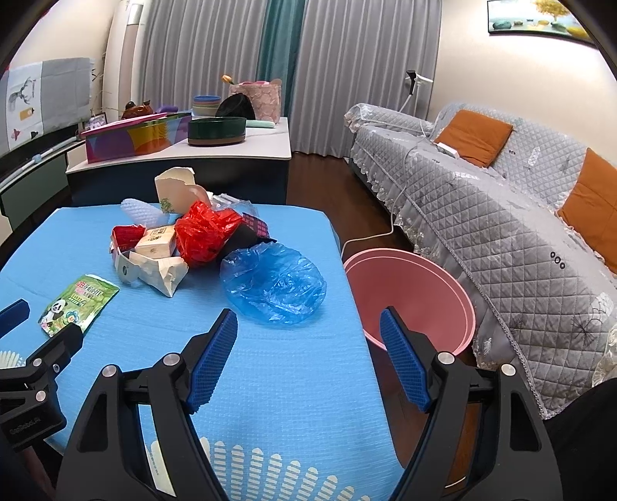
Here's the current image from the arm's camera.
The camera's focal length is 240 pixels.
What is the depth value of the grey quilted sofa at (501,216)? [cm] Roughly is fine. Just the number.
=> 45
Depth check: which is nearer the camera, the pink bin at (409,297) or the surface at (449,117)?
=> pink bin at (409,297)
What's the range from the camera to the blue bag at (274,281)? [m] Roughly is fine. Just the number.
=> 0.25
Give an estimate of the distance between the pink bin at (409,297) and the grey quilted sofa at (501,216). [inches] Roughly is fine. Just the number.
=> 13
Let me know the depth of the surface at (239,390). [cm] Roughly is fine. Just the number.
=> 18
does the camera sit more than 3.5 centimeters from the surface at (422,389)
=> Yes
